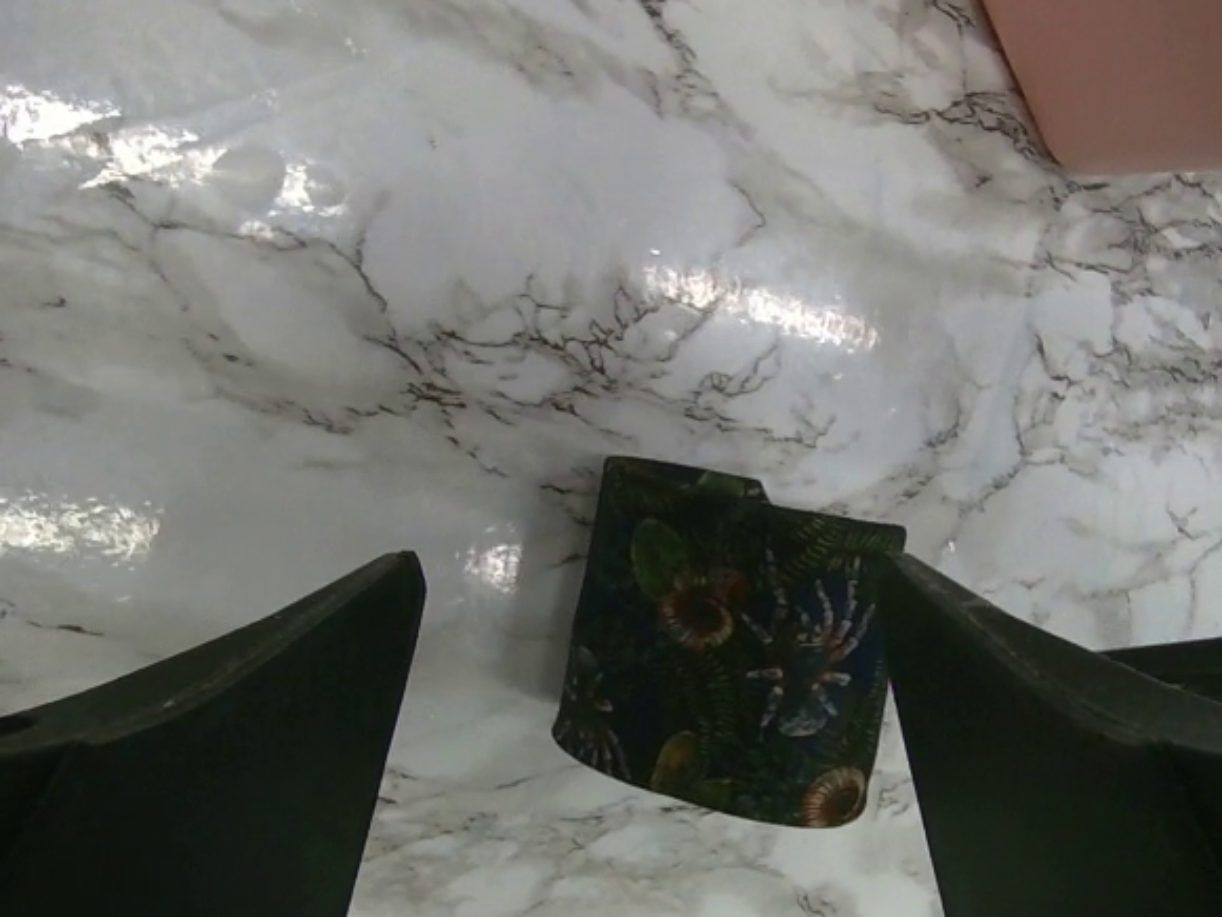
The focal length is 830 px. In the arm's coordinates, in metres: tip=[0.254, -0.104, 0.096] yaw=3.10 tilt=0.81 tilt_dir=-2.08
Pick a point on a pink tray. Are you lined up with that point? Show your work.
Pink tray: pixel (1157, 59)
Going straight down, the gripper lands at: (525, 491)
Offset right in the image ≈ 0.156 m
Offset up in the image ≈ 0.114 m
Image right, in the arm's axes = (cos(yaw), sin(yaw)) = (cos(3.10), sin(3.10)) = (-0.999, 0.042)
Image up, in the arm's axes = (-sin(yaw), cos(yaw)) = (-0.042, -0.999)
Move = offset right × image right + offset up × image up = 0.156 × (-0.999, 0.042) + 0.114 × (-0.042, -0.999) = (-0.161, -0.107) m
Goal = tip + move = (0.254, -0.104) + (-0.161, -0.107) = (0.093, -0.211) m
Distance to move = √((-0.161)² + (-0.107)²) = 0.193 m
Lined up (within 0.02 m)? 0.193 ≥ 0.02, so no
